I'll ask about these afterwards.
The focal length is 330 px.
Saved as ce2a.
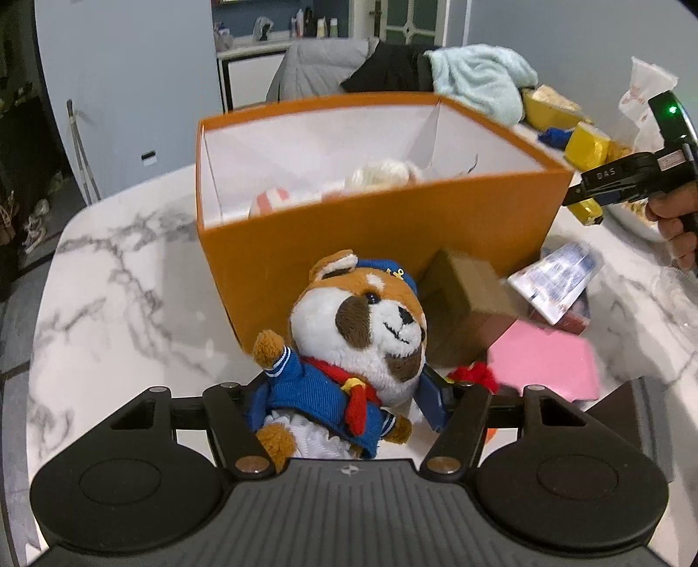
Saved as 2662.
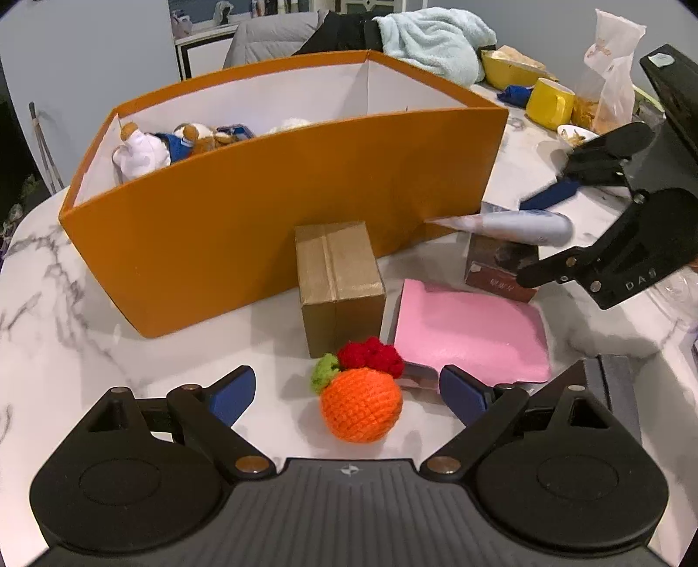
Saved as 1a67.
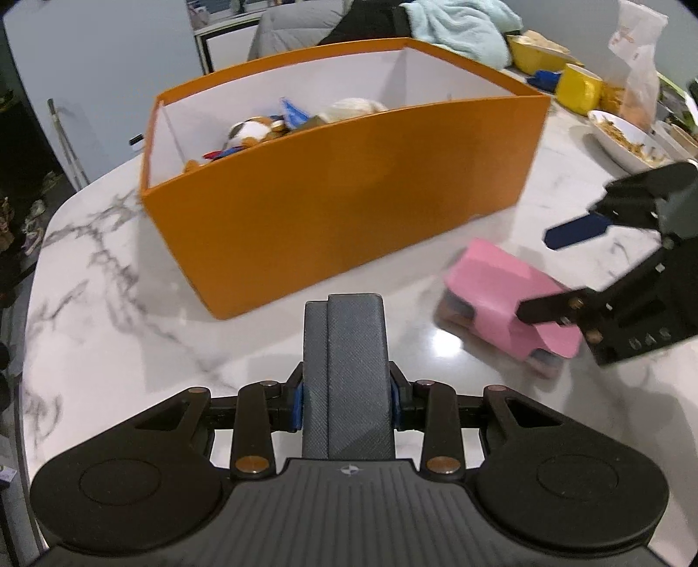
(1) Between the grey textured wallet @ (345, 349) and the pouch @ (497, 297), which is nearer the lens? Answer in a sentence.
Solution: The grey textured wallet is the nearer one.
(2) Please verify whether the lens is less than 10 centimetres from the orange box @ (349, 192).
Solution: no
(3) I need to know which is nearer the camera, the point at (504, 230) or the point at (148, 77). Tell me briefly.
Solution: The point at (504, 230), it seems.
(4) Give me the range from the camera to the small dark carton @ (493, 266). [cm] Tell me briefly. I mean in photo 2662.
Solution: Roughly 21.2 centimetres.
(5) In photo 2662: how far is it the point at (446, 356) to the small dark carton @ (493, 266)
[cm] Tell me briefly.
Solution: About 8.0 centimetres, straight-line.
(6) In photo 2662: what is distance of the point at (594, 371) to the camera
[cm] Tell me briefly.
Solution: 11.5 centimetres or so.
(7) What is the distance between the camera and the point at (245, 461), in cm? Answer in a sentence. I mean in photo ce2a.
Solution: It's about 6.1 centimetres away.
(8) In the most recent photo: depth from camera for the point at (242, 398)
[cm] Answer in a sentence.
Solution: I'd say 8.9 centimetres.
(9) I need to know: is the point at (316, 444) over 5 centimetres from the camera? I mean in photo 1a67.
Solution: yes
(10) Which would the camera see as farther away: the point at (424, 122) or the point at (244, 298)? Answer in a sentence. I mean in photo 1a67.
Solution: The point at (244, 298) is further.
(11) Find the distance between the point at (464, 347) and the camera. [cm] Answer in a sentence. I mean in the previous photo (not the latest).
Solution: I'd estimate 18.1 centimetres.
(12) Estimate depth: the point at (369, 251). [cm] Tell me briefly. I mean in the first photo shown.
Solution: Maybe 19.7 centimetres.
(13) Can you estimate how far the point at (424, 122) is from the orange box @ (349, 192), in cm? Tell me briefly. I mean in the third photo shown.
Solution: Roughly 6.1 centimetres in a straight line.
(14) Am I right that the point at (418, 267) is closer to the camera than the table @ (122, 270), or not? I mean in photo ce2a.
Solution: yes
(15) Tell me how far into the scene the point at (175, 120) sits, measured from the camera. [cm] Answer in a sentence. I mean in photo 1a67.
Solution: It's 26.8 centimetres away.
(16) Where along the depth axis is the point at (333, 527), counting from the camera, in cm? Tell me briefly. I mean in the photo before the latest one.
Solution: 4.4 centimetres or so.
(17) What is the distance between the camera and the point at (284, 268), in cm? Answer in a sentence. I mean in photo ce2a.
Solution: It's about 18.1 centimetres away.
